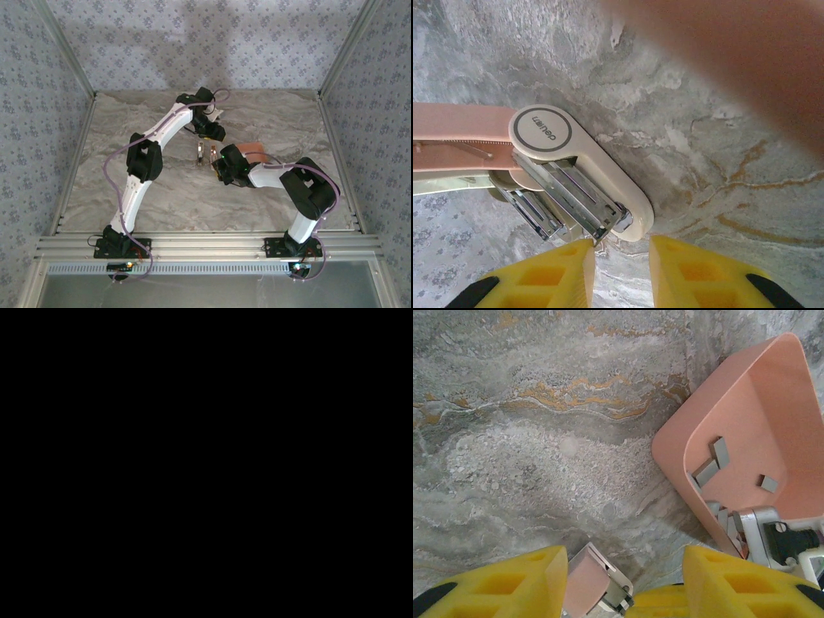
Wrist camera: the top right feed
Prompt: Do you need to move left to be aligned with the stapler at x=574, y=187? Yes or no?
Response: yes

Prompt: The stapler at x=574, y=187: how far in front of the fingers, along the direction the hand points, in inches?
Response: 0.4 inches more.

